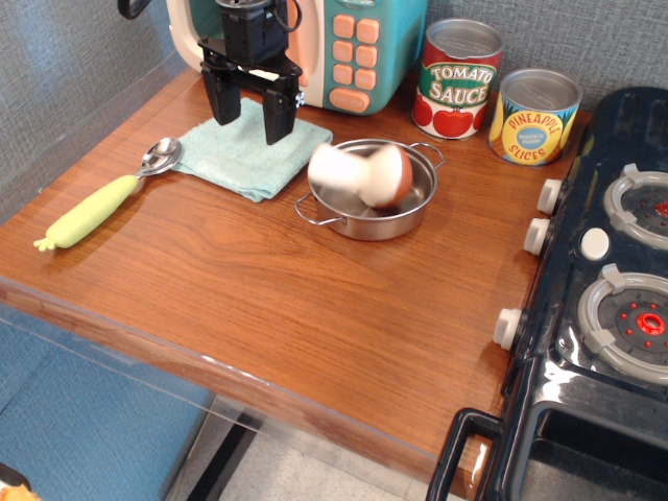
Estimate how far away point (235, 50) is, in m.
0.486
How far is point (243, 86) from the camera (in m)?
0.512
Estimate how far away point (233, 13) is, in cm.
46.6
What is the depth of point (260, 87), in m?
0.500
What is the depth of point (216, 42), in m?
0.515
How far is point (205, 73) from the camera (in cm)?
51.8
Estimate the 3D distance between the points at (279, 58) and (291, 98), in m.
0.033
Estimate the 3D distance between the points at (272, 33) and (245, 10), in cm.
3.8
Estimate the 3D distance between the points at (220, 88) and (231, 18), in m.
0.069
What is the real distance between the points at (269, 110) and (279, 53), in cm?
4.6
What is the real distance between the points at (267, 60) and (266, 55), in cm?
0.6
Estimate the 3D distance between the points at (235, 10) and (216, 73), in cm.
7.1
